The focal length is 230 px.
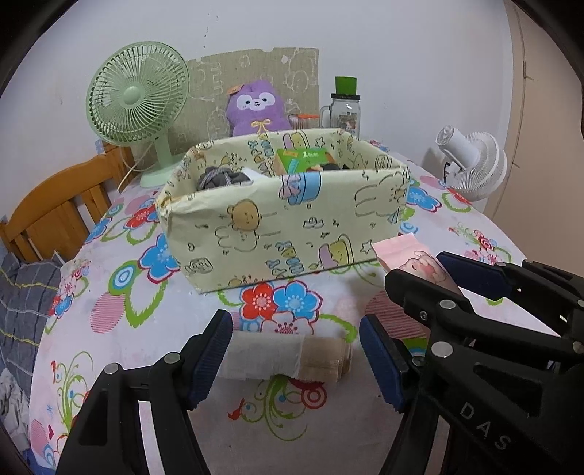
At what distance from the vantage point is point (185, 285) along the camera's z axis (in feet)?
0.674

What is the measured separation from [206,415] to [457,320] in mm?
157

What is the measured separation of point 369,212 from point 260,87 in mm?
495

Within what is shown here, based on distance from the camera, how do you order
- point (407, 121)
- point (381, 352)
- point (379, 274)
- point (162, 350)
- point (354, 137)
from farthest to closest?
1. point (407, 121)
2. point (354, 137)
3. point (379, 274)
4. point (162, 350)
5. point (381, 352)

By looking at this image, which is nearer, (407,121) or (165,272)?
(165,272)

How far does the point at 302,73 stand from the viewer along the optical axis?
0.469 meters

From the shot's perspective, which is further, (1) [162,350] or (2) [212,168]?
(2) [212,168]

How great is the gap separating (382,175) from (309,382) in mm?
156

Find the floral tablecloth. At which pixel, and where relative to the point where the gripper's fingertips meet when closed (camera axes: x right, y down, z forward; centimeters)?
(120, 322), offset (-17.5, 3.3, 4.0)

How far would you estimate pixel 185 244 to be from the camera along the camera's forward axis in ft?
0.494

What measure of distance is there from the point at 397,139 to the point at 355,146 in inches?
23.51

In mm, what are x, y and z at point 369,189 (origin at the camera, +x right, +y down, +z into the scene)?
(56, -49, 154)

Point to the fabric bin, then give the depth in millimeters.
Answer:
(288, 219), 156 millimeters

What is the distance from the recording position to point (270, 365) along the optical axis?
141 millimetres

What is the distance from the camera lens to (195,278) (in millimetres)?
177

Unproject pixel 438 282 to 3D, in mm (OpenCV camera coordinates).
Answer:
(86, 16, 114)

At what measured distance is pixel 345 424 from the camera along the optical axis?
0.371ft

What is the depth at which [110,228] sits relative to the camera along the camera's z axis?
0.998 feet

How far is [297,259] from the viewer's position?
18.5 cm
